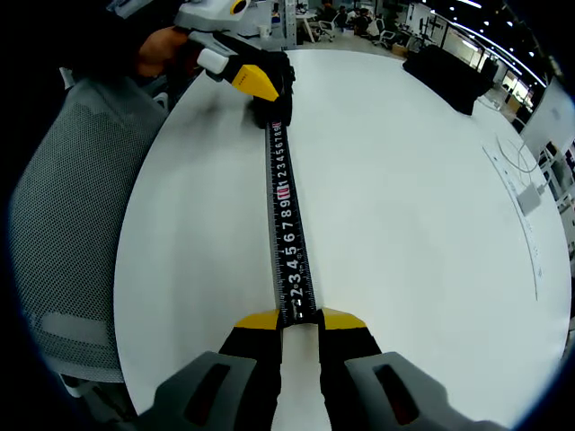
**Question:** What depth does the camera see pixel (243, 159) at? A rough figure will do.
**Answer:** 19 cm

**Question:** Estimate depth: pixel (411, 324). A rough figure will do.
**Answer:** 11 cm

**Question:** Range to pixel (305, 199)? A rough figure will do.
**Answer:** 16 cm

